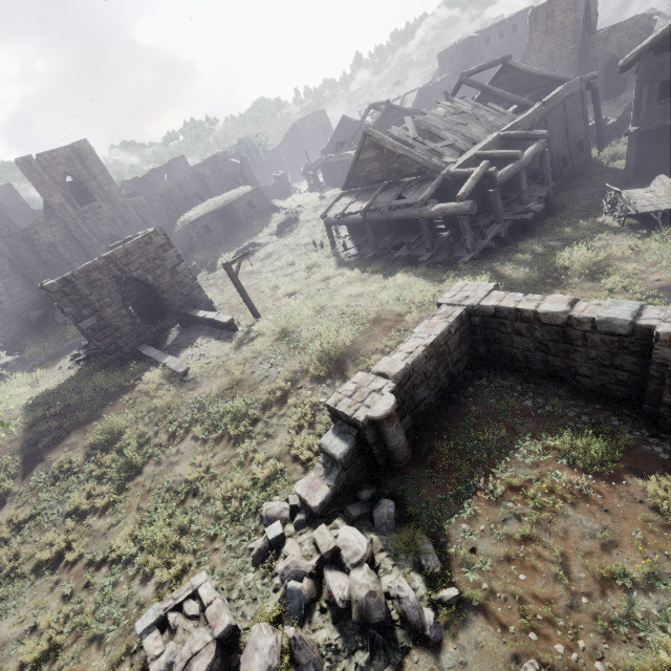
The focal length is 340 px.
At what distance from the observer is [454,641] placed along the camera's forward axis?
17.5 ft

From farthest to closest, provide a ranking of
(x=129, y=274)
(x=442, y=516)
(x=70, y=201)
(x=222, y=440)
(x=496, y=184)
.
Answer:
(x=70, y=201) > (x=129, y=274) > (x=496, y=184) > (x=222, y=440) > (x=442, y=516)

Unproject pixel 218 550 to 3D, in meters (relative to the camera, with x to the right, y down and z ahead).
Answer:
(-2.69, 4.96, 7.72)

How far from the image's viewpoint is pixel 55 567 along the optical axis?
8.59 metres

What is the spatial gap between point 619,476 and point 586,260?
391 inches

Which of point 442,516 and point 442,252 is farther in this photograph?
point 442,252

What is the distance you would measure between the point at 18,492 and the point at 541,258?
70.3 feet

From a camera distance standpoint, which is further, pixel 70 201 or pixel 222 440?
pixel 70 201

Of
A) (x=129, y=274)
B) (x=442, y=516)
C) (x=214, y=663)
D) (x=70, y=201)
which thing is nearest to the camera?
(x=214, y=663)

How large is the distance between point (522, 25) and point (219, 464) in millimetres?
67995

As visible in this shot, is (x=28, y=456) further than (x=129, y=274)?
No

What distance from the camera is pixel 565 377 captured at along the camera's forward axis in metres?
8.81

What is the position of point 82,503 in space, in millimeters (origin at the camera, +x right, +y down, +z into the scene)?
(-7582, 5039, 10047)

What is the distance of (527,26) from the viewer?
47.9m

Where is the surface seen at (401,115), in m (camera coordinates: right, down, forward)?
(6.29, -21.07, 32.19)

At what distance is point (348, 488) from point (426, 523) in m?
1.81

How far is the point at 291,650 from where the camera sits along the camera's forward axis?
5.55 metres

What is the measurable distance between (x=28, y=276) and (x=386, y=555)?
1465 inches

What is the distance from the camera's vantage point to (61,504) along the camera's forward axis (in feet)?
34.1

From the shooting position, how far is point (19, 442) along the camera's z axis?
1298cm

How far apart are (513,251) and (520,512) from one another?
12492 millimetres

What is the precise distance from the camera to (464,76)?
22422mm

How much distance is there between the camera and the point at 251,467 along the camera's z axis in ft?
30.6
